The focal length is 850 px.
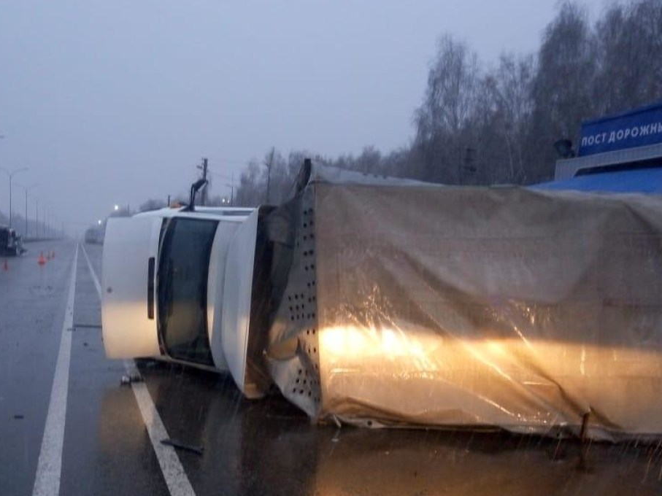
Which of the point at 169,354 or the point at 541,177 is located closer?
the point at 169,354

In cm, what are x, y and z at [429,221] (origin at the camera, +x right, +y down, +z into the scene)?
(85, -23, 729)

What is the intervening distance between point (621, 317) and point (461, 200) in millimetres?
1637

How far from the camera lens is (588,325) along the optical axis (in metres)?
7.05

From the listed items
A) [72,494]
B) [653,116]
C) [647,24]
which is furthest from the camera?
[647,24]

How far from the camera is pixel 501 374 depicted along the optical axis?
23.1 feet

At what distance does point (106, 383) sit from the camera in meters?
9.34

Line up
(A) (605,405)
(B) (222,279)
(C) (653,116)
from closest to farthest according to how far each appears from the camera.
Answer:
(A) (605,405) < (B) (222,279) < (C) (653,116)

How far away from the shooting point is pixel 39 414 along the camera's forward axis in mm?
7717

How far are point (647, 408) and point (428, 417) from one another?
5.87ft

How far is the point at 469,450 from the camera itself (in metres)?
6.79

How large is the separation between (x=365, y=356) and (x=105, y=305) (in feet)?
12.6

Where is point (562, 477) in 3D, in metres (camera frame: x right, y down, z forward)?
(1.68, 1.66, 6.16)

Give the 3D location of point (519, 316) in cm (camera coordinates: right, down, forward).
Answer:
(157, 57, 711)

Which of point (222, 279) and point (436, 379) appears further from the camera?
point (222, 279)

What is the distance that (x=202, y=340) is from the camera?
9.56 metres

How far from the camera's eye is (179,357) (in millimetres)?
9793

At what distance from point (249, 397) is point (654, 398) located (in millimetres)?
3742

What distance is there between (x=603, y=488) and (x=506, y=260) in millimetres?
2063

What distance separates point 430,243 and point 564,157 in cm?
1315

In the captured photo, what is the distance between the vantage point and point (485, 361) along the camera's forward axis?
7.07m

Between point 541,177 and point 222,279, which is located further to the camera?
point 541,177

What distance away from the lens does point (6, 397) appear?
8.43 metres
